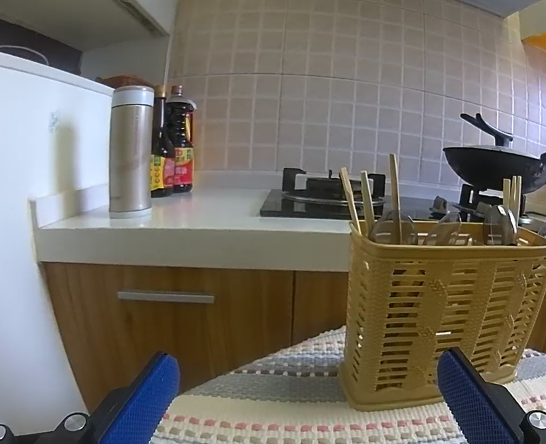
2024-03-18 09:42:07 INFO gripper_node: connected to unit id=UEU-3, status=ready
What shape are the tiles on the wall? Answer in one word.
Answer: Square
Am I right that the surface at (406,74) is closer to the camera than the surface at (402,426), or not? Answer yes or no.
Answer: no
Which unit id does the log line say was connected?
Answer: The log line says the connected unit id is UEU-3.
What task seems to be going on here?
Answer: The gripper seems to be handling or sorting the utensils in a kitchen.
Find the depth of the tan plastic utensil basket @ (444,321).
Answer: Looks like 20.5 centimeters.
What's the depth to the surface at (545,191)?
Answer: Somewhere near 92.6 centimeters.
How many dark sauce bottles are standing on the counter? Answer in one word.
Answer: Two
